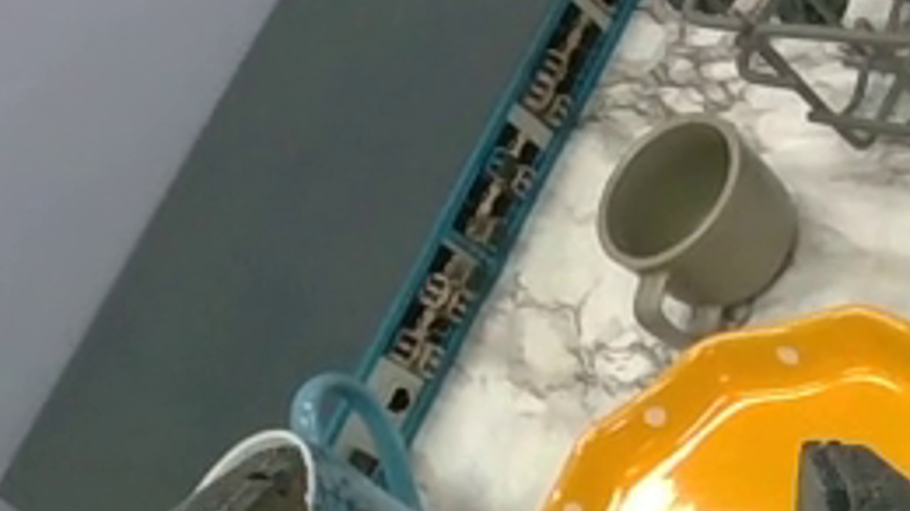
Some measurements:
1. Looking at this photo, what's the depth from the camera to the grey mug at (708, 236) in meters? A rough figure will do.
0.49 m
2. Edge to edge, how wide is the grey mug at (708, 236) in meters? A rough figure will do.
0.07 m
